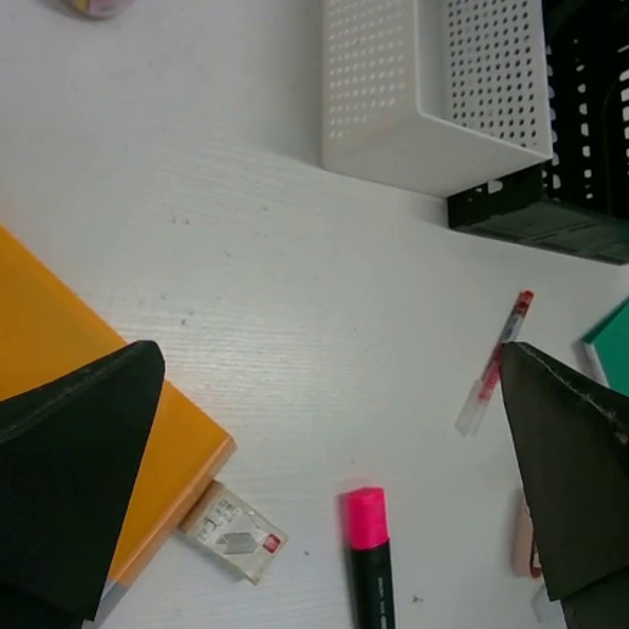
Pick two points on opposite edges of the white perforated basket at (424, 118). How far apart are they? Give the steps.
Actual size ≈ 15.0 cm
Edge pixels: (325, 68), (544, 68)
Apparent size = 544 − 325 = 219 px
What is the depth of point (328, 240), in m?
0.38
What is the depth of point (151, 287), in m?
0.31
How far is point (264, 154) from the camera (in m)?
0.36
